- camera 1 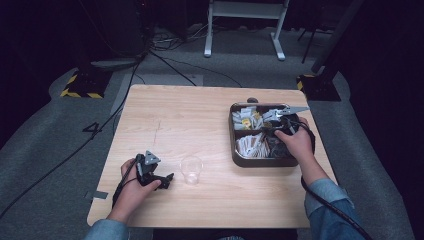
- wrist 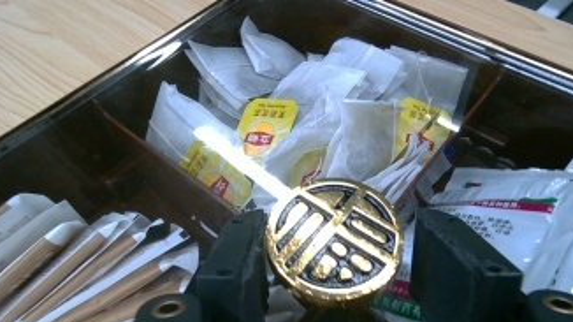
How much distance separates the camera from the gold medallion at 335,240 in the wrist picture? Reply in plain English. The depth is 0.091 m.
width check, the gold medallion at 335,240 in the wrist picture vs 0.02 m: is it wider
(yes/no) yes
